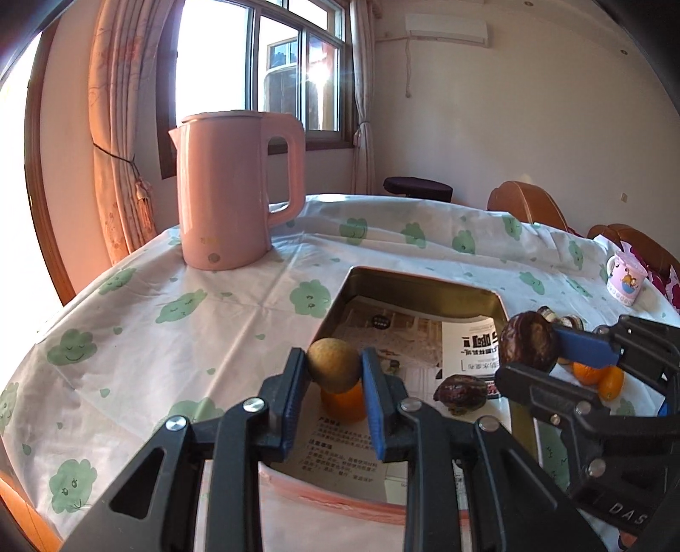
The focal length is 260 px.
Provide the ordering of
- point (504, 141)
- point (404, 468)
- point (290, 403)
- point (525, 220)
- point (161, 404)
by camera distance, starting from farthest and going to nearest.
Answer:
point (504, 141) > point (525, 220) > point (161, 404) > point (404, 468) > point (290, 403)

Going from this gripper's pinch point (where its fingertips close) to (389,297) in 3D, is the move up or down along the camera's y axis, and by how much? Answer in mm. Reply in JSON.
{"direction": "up", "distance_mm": 29}

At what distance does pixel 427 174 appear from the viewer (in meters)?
2.21

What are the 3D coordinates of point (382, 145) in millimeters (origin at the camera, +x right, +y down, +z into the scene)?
(494, -1433, 2239)

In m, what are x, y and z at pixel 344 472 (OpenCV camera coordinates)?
(0.007, 0.108, 0.127)

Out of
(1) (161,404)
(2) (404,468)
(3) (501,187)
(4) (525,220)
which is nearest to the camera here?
(2) (404,468)

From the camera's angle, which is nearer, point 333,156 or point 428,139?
point 333,156

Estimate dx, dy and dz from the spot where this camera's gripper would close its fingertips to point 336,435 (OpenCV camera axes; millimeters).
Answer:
(3, 59, 19)

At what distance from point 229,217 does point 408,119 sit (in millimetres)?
2451

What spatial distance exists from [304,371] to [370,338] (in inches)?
5.06

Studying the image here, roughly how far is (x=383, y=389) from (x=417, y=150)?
2.60 m

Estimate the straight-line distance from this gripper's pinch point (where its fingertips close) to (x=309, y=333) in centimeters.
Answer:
10.5

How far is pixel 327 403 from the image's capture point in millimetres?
150

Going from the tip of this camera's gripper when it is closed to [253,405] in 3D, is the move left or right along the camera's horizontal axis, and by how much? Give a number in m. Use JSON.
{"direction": "left", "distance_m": 0.026}

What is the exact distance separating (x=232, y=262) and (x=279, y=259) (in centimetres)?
6.6

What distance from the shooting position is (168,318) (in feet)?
0.80

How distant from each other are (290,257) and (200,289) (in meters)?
0.13

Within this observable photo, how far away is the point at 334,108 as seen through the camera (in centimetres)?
183.2

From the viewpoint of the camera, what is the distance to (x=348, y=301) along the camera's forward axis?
261 mm

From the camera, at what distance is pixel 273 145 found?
128.4cm

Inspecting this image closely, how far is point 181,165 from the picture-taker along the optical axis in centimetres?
26.7

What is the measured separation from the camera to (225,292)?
0.932 ft

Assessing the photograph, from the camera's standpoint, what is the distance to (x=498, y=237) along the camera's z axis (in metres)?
0.39

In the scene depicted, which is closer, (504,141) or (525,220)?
(525,220)

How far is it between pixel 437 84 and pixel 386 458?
274.9 centimetres

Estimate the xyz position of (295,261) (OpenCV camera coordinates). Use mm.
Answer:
(-50, -39, 349)
